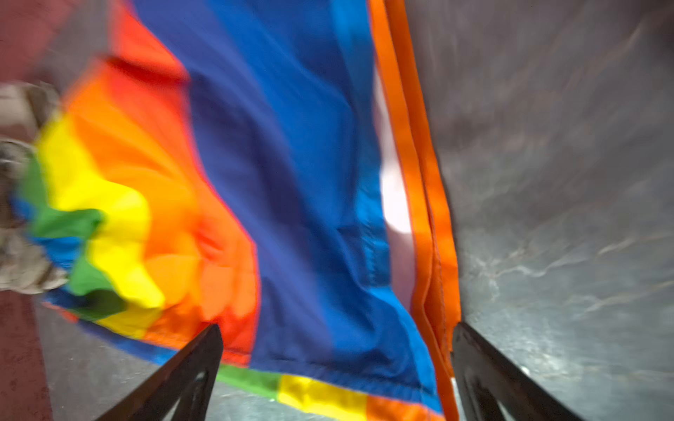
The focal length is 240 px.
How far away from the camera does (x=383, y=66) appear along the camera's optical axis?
0.479 ft

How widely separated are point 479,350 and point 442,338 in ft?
0.24

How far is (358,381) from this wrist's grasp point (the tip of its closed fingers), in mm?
79

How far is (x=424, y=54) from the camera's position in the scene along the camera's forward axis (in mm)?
145

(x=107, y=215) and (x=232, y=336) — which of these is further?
(x=107, y=215)

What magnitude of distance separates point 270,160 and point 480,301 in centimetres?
15.6

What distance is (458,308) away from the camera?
143 millimetres

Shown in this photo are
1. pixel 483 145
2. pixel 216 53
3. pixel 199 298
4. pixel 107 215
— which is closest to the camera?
pixel 483 145

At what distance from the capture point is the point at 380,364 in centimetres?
14.9

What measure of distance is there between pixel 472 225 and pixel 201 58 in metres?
0.21

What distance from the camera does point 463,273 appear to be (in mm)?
144

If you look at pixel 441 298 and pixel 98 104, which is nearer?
pixel 441 298

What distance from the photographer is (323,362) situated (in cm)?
16.3

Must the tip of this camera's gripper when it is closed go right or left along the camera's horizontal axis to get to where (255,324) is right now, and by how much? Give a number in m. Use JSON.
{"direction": "left", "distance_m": 0.061}

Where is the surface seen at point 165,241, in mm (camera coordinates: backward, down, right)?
(-226, 33, -160)

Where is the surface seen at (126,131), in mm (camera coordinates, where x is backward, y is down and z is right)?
(-212, -61, -186)

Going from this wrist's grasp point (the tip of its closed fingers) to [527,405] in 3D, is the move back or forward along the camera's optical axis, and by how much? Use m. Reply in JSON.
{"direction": "back", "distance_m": 0.035}

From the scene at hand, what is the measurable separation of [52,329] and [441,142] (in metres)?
0.75

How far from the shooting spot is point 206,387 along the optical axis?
86 mm

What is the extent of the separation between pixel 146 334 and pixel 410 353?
0.801 feet

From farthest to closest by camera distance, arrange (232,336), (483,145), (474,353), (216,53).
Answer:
(232,336) > (216,53) > (483,145) > (474,353)

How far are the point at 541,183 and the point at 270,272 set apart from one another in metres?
0.18

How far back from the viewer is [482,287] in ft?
0.46

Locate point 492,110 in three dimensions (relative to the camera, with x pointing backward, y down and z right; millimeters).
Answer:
(-132, -49, 90)

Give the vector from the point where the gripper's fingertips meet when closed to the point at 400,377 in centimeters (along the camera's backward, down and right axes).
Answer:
(-4.8, 4.7, 4.2)

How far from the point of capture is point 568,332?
0.12 meters

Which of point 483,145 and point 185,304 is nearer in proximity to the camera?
point 483,145
